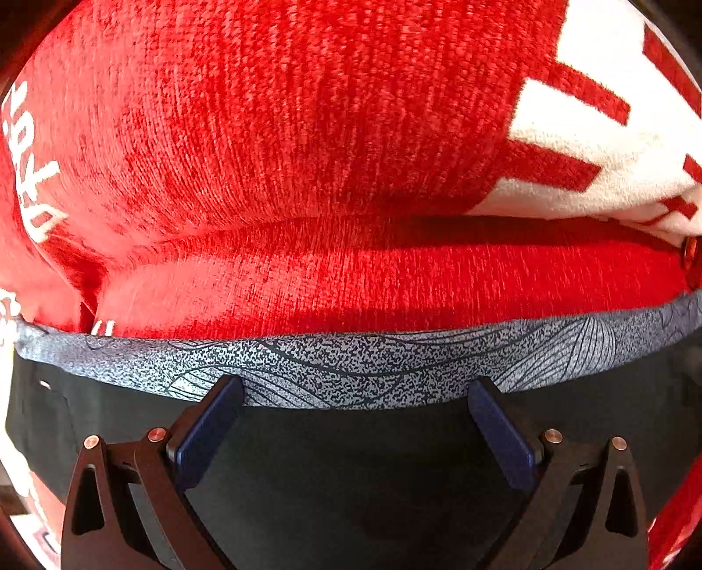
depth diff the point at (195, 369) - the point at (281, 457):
2 cm
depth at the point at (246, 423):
13 cm
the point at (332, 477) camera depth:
12 cm
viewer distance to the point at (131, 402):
14 cm
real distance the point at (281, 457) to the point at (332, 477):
3 cm
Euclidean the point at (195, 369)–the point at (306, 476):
9 cm
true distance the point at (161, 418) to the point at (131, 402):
4 cm
